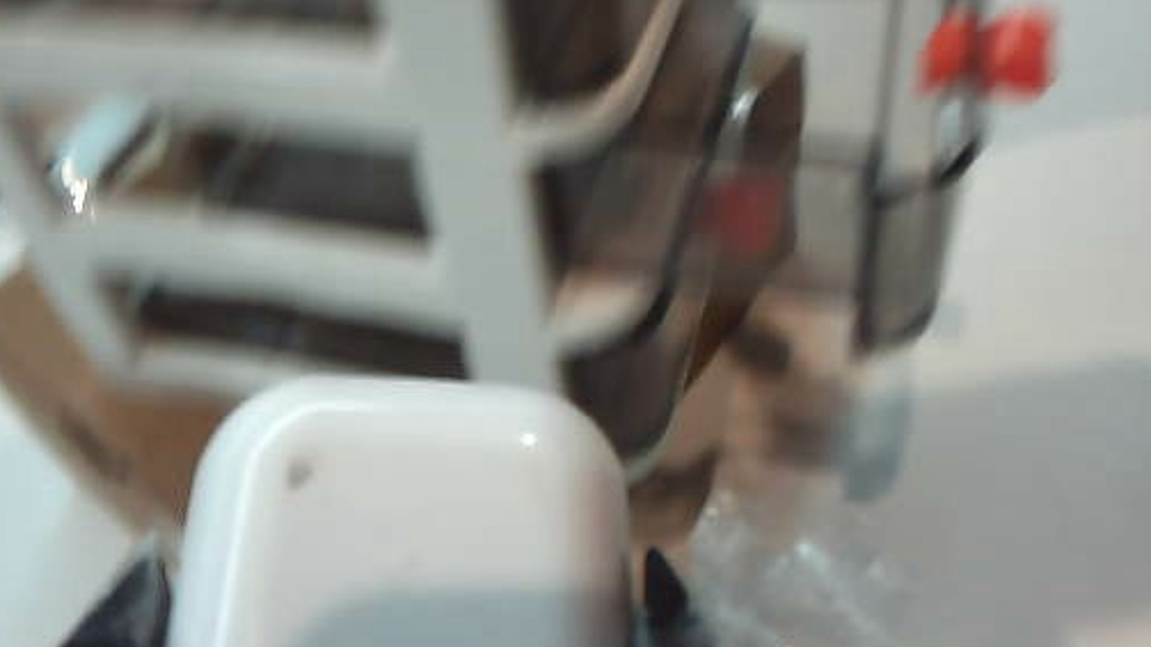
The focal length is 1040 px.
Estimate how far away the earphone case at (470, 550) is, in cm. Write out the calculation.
True size: about 3.9 cm
Endpoints: (179, 550), (628, 550)
Size in the image = 628 - 179 = 449 px
Depth = focal length * true size / size in the image = 1040 * 3.9 / 449 = 9.0 cm
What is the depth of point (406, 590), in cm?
8.7
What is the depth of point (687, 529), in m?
0.332
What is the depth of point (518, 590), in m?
0.088
